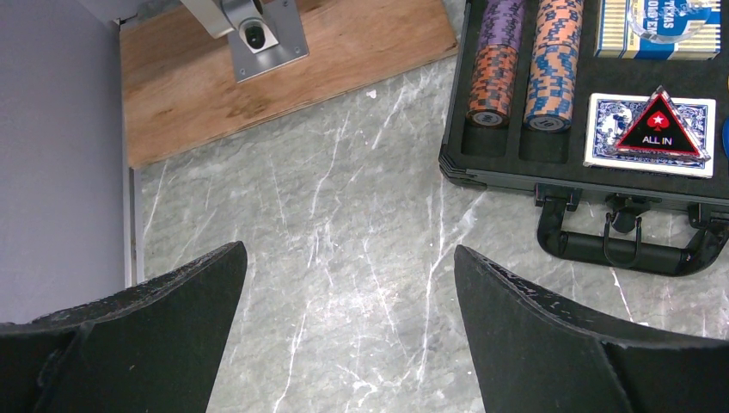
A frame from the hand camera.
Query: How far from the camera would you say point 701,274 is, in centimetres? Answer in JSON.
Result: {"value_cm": 32.3}
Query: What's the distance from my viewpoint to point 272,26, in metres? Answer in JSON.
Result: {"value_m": 0.459}
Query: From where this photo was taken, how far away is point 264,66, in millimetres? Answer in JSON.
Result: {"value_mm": 465}
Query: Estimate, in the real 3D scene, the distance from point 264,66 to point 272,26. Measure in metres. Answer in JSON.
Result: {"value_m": 0.050}
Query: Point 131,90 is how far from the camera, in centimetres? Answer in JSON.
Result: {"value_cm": 50.9}
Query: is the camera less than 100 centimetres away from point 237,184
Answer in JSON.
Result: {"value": true}
